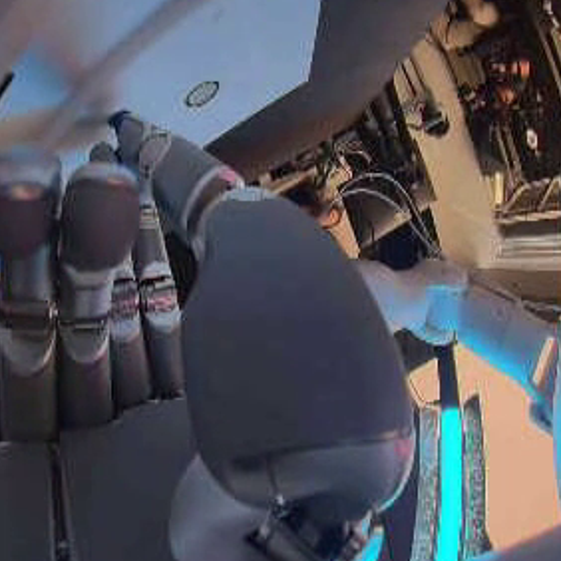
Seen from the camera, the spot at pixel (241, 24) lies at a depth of 10.6 cm.
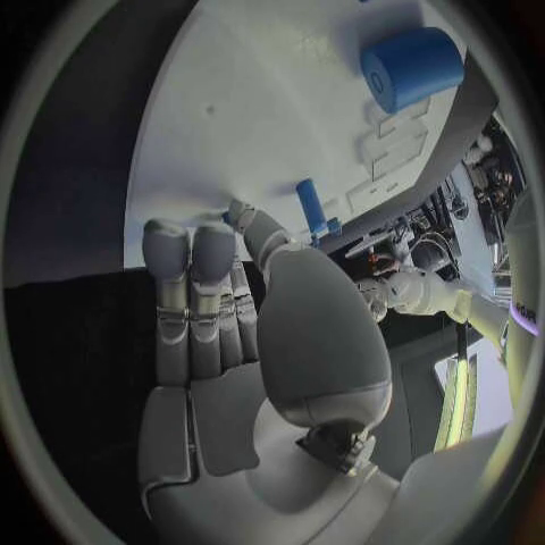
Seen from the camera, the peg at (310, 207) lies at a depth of 11.7 cm.
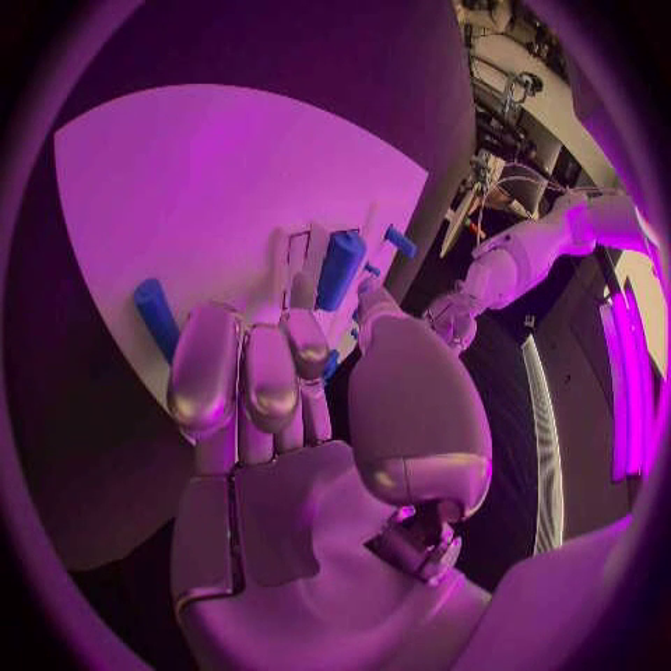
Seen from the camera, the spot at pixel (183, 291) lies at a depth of 8.7 cm.
